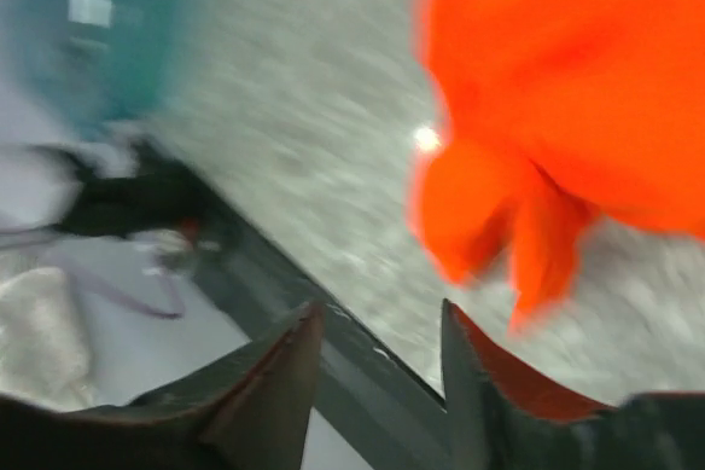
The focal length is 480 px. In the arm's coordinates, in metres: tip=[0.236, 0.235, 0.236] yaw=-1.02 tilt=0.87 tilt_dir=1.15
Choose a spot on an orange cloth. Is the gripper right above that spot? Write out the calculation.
Orange cloth: pixel (605, 88)
Where the gripper would land: (557, 234)
Error right in the picture ≈ 0.023 m
Error up in the picture ≈ 0.088 m
Picture right, in the arm's axes = (cos(yaw), sin(yaw)) = (cos(-1.02), sin(-1.02)) = (0.523, -0.852)
Picture up, in the arm's axes = (-sin(yaw), cos(yaw)) = (0.852, 0.523)
Move = error right * picture right + error up * picture up = 0.023 * (0.523, -0.852) + 0.088 * (0.852, 0.523) = (0.087, 0.026) m
New position = tip + move = (0.236, 0.235) + (0.087, 0.026) = (0.323, 0.261) m
Length of the move = sqrt(0.087^2 + 0.026^2) = 0.091 m
Lined up (within 0.02 m)? 0.091 >= 0.02, so no
